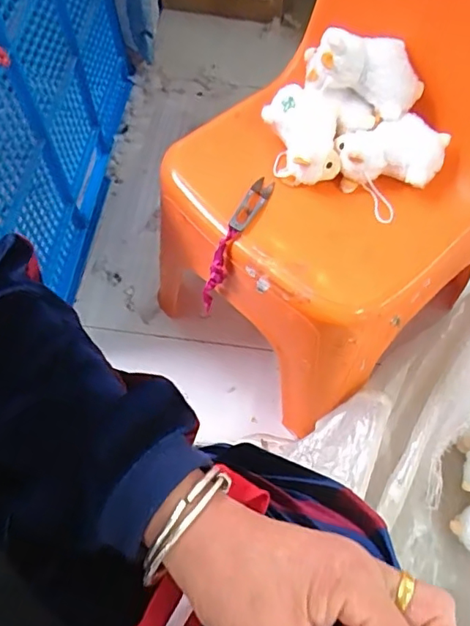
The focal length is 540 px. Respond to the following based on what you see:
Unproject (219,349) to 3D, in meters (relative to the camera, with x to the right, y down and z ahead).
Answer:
(-0.025, 0.059, 0.879)

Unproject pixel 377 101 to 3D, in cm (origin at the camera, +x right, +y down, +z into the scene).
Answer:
(16.5, -24.5, 61.7)

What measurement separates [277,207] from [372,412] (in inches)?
10.90

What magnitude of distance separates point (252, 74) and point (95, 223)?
0.474 metres

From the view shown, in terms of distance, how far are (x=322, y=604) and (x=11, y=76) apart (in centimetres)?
66.9

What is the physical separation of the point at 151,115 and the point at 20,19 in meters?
0.412

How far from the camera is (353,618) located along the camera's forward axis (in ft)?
0.769

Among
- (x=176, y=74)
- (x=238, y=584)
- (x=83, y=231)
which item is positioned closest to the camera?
(x=238, y=584)

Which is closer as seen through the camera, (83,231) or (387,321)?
(387,321)

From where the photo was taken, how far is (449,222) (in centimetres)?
61.2

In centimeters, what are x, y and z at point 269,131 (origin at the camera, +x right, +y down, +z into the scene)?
(4.2, -22.0, 65.0)

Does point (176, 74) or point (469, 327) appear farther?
point (176, 74)

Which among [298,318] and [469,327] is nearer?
[298,318]

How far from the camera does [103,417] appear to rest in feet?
0.979

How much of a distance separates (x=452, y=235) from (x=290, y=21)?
817 millimetres

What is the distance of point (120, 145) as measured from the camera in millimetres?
1012

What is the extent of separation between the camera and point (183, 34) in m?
1.170

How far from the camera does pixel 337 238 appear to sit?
59.7cm

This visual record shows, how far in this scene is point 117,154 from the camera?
100.0 centimetres

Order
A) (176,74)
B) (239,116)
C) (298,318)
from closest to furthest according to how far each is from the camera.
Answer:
(298,318) → (239,116) → (176,74)

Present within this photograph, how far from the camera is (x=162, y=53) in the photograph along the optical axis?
115.0 cm

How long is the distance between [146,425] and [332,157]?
427mm

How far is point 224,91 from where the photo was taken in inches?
44.23
